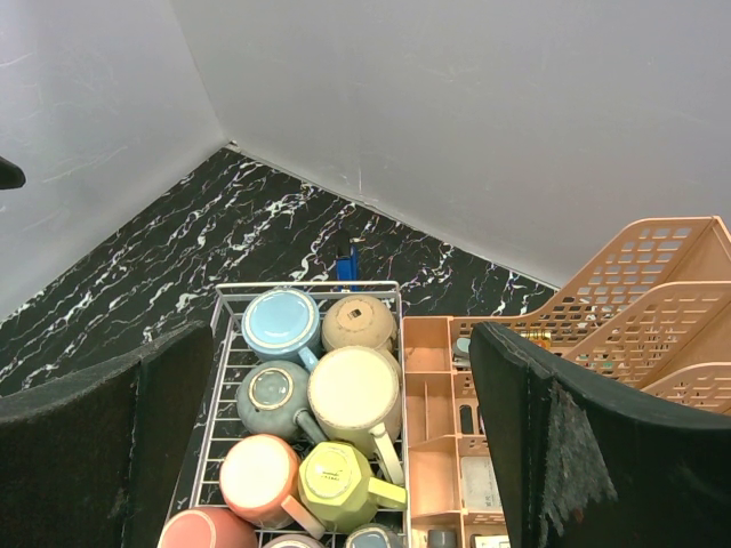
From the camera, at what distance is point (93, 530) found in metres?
0.081

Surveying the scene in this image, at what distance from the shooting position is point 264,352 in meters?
0.563

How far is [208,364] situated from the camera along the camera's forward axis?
14.5 cm

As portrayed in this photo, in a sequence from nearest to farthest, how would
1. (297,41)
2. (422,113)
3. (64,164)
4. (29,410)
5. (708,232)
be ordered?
(29,410) < (708,232) < (422,113) < (297,41) < (64,164)

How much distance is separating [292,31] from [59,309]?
630 mm

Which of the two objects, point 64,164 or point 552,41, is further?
point 64,164

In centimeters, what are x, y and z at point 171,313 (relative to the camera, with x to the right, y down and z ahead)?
(-33.4, 6.0, 76.9)

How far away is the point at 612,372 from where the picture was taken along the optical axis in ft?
1.832

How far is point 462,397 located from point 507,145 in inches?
14.20

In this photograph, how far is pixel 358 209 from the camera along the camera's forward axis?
2.893 feet

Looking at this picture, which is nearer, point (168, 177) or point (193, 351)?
point (193, 351)

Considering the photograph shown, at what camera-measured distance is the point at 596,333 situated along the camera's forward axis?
478 mm

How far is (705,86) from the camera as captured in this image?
1.500 feet

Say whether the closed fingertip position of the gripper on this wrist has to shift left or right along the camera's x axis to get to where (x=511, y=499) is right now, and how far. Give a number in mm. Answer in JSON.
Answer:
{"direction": "right", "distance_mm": 44}

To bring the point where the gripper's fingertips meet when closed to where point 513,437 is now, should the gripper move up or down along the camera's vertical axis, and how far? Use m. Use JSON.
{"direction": "down", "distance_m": 0.022}

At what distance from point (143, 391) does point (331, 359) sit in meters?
0.422

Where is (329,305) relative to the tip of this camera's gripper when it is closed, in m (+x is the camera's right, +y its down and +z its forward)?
(-0.046, 0.023, 0.508)

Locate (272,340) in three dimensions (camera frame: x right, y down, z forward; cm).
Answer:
(-11.9, 7.9, 56.8)

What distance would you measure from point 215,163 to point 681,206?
0.877 meters

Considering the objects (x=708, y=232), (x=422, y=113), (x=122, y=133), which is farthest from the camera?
(x=122, y=133)

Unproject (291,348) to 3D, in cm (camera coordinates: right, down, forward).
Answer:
(-9.3, 8.8, 56.3)

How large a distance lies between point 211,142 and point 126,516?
106.8cm

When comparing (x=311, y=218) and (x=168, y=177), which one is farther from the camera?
(x=168, y=177)

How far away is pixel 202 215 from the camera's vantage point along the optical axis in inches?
35.78

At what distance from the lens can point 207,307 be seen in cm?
76.9

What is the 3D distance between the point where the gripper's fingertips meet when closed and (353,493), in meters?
0.343

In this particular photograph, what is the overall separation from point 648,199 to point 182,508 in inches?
28.39
